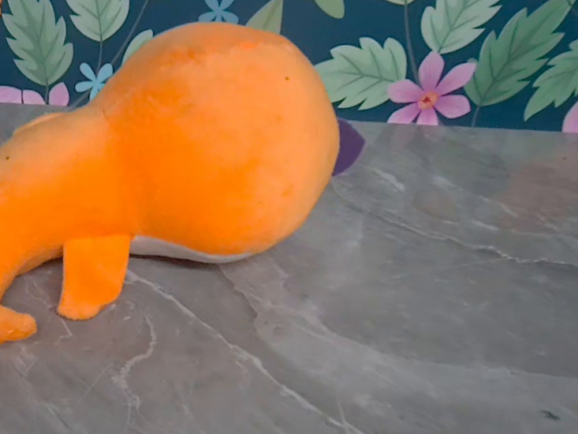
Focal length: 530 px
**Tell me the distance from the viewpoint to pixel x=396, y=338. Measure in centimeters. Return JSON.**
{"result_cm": 27.8}

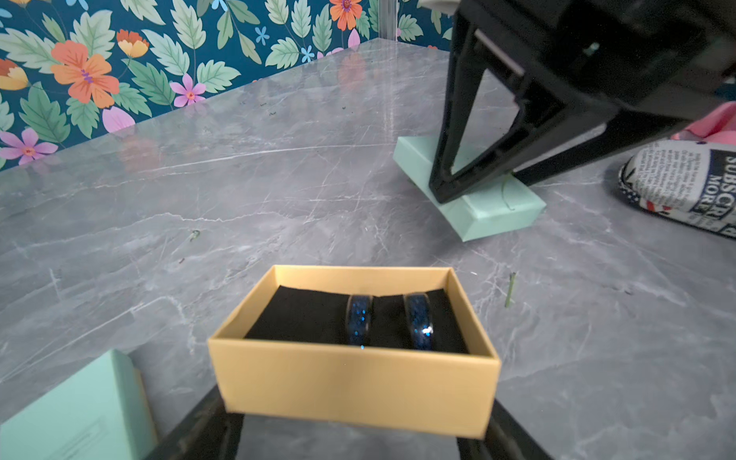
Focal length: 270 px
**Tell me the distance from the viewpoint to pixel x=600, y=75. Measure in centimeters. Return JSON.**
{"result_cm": 8.7}

